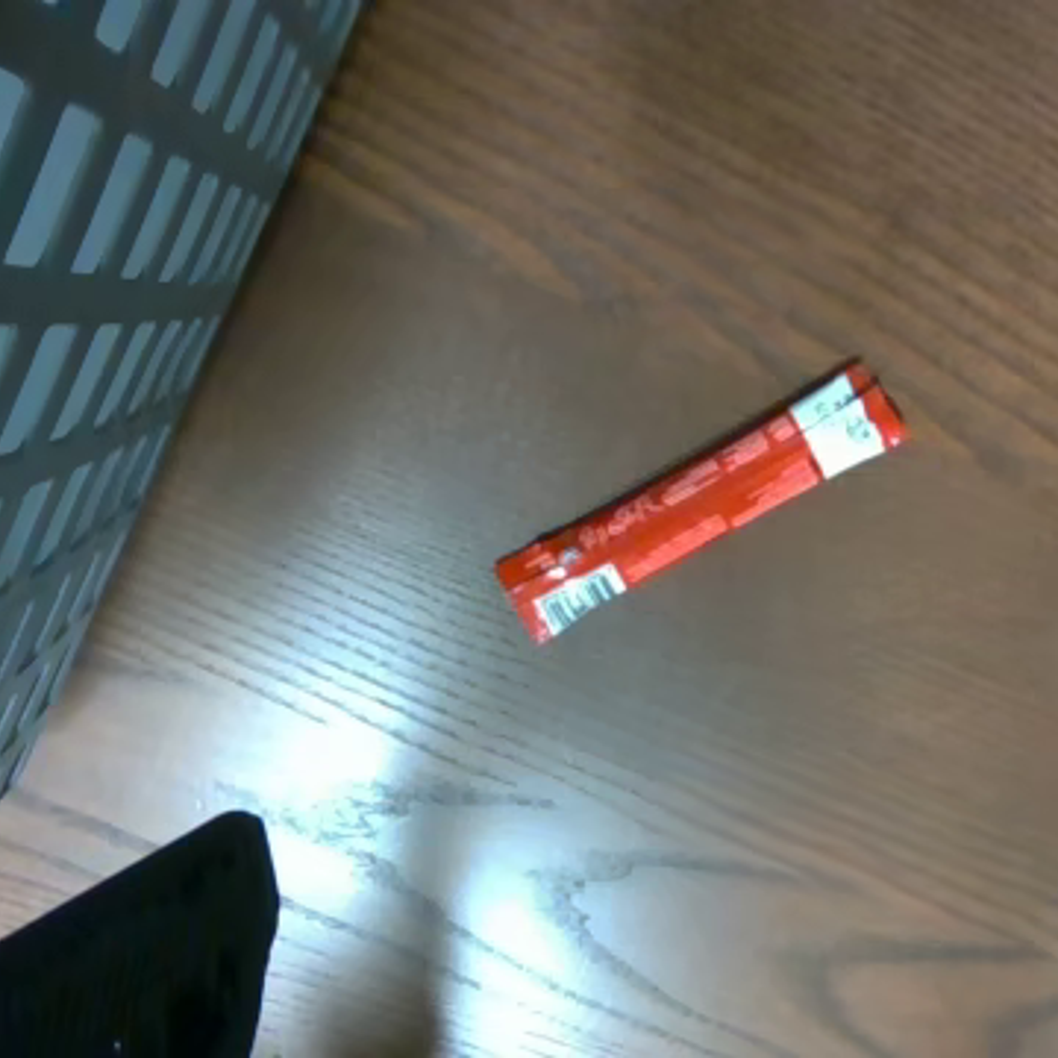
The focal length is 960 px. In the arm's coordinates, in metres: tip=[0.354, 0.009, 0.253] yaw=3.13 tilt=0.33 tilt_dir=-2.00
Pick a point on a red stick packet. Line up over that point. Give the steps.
Red stick packet: at (839, 427)
Spot straight below the gripper: (562, 511)
Offset right in the image ≈ 0.102 m
Offset up in the image ≈ 0.032 m
Image right, in the arm's axes = (cos(yaw), sin(yaw)) = (cos(3.13), sin(3.13)) = (-1.000, 0.012)
Image up, in the arm's axes = (-sin(yaw), cos(yaw)) = (-0.012, -1.000)
Move = offset right * image right + offset up * image up = 0.102 * (-1.000, 0.012) + 0.032 * (-0.012, -1.000) = (-0.102, -0.031) m
Goal = tip + move = (0.354, 0.009) + (-0.102, -0.031) = (0.252, -0.022) m
Length of the move = sqrt((-0.102)^2 + (-0.031)^2) = 0.107 m
Lined up before the move (within 0.02 m)? 0.107 >= 0.02, so no
